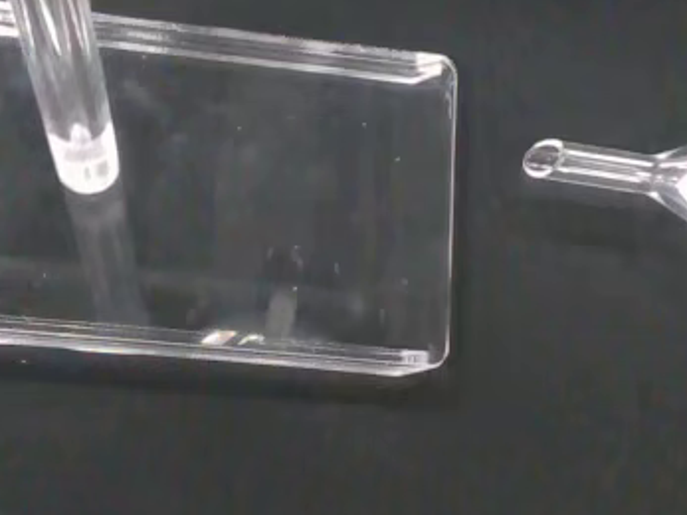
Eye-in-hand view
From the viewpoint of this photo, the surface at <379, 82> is 35.1 cm away.
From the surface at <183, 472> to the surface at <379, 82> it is 12.5 cm.
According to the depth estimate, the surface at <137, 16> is 35.1 cm from the camera.
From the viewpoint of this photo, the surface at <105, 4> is 35.1 cm away.
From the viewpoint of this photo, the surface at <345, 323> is 32.3 cm away.
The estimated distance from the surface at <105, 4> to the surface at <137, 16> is 0.9 cm.
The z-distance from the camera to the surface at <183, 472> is 30.5 cm.
